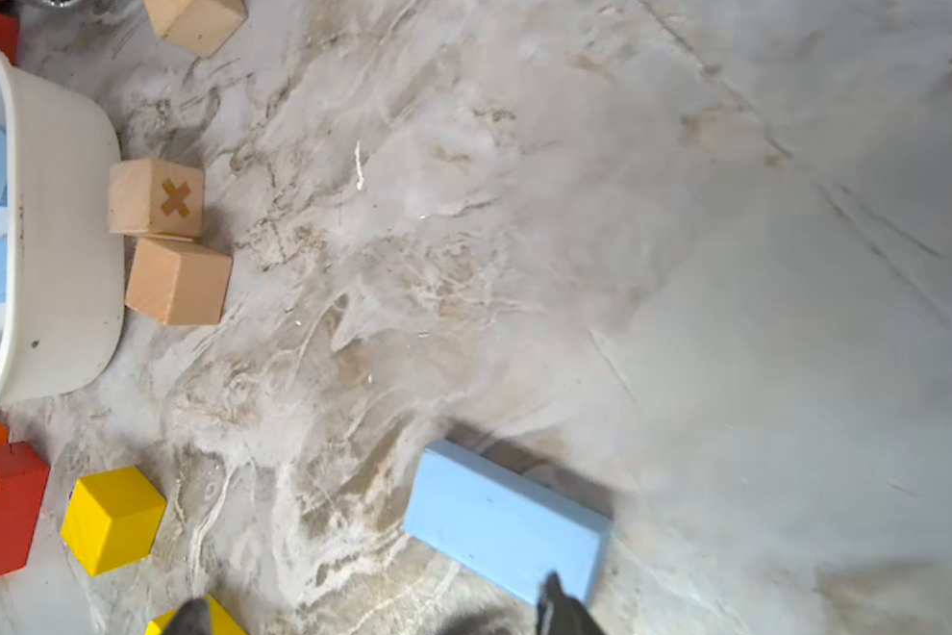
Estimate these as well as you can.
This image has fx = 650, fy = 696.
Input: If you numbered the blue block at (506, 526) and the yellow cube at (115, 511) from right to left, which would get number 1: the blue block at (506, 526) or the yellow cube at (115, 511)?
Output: The blue block
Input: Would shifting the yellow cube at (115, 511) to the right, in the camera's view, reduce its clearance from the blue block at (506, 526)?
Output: Yes
